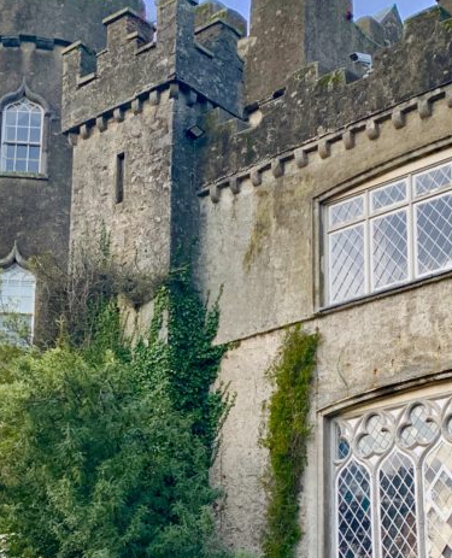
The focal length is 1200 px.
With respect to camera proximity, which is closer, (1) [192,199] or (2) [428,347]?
(2) [428,347]

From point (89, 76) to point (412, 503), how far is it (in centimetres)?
972

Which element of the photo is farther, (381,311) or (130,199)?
(130,199)

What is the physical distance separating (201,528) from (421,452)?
3187 millimetres

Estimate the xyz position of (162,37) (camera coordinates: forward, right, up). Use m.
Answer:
(19.40, -1.00, 3.84)

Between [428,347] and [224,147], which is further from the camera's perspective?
[224,147]

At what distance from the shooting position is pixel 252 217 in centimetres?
1794

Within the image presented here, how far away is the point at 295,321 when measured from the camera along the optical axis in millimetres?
16610

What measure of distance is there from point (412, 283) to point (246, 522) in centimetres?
403

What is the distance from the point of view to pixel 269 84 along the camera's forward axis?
21.6 meters

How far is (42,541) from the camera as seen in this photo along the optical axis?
616 inches

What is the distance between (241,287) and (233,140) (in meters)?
2.48

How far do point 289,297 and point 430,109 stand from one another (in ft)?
10.8

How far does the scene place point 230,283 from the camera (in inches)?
703

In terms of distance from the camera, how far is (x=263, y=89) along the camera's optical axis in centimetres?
2169

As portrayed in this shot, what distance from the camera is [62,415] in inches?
625

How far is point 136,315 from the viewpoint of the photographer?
18.4m

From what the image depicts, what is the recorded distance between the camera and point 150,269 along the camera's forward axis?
1840 centimetres

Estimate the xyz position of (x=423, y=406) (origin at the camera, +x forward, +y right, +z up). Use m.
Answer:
(14.82, 2.46, -1.60)

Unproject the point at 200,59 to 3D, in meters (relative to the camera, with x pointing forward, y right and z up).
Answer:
(19.51, -0.40, 3.52)

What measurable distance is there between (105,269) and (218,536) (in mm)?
4696
